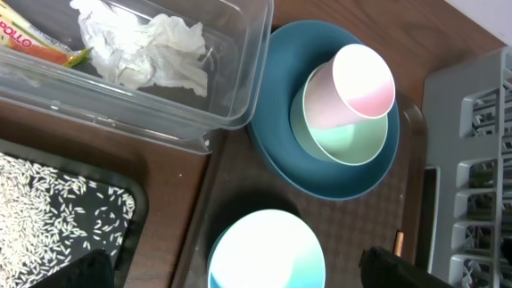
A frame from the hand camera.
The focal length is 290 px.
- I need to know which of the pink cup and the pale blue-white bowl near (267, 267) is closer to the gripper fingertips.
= pale blue-white bowl
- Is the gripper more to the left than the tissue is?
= No.
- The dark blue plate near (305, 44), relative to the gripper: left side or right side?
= right
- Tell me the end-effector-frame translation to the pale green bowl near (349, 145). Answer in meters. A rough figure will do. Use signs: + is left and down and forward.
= (-0.14, 0.06, 0.25)
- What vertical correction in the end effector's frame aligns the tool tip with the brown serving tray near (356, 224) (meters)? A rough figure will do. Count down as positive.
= 0.16
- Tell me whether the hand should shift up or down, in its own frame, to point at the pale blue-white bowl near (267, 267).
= down
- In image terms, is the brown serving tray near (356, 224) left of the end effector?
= No.
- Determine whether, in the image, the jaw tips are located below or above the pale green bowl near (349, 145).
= Below.
